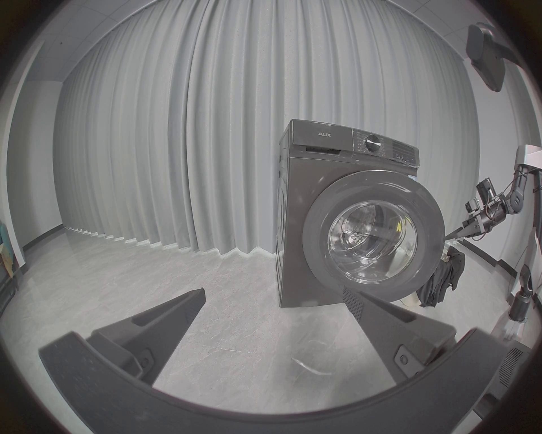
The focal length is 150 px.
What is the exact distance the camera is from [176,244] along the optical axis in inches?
47.20

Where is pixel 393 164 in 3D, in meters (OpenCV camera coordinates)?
(0.483, -0.203, 0.451)

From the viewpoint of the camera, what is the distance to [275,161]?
0.934 metres

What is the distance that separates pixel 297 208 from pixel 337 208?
0.477ft

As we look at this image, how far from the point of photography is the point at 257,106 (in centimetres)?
85.5

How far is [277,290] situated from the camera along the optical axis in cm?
82.1

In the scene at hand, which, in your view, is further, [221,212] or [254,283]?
[221,212]

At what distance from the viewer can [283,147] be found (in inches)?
22.83

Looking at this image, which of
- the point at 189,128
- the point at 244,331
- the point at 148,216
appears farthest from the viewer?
the point at 148,216

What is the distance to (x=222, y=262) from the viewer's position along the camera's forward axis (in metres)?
1.068

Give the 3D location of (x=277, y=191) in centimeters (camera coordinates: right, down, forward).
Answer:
(4.6, -17.0, 99.1)

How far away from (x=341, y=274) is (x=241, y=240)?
78.4cm

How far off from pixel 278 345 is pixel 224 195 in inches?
37.78

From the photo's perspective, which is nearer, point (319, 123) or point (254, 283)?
point (319, 123)

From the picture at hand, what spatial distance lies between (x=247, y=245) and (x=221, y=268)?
10.45 inches

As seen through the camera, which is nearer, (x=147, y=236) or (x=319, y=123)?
(x=319, y=123)

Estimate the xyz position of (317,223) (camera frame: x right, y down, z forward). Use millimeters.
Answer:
(164, 23, 500)

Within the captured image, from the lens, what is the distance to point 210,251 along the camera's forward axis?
3.898 feet

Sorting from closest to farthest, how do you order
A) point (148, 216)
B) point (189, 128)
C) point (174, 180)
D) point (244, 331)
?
1. point (244, 331)
2. point (189, 128)
3. point (174, 180)
4. point (148, 216)

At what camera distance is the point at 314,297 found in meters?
0.663

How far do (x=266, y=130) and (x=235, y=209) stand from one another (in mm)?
596

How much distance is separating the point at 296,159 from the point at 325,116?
27.17 inches

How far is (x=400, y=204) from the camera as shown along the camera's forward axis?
1.600ft
